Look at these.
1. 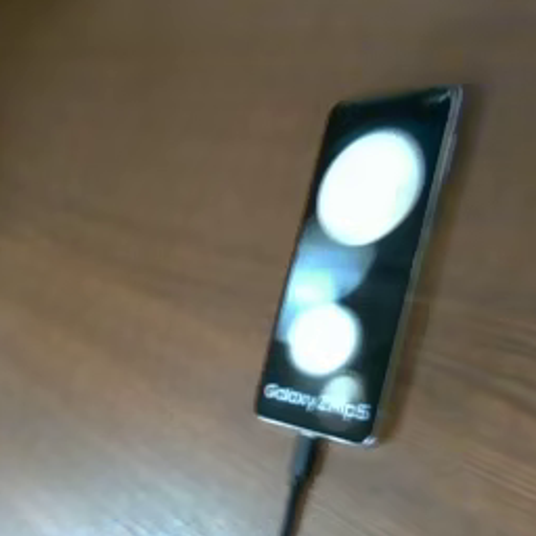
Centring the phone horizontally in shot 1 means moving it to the left.
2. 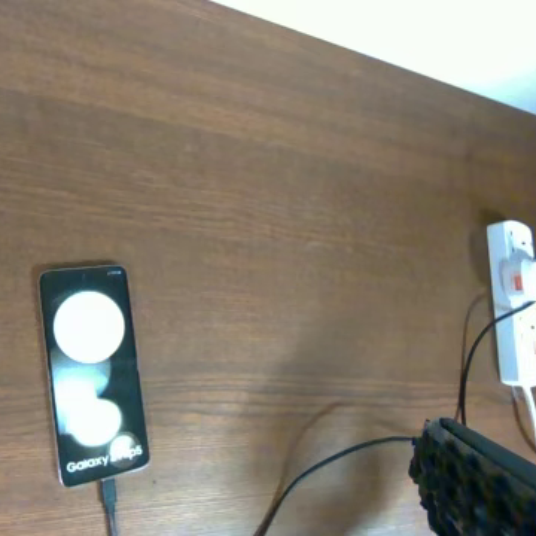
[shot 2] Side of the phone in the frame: left.
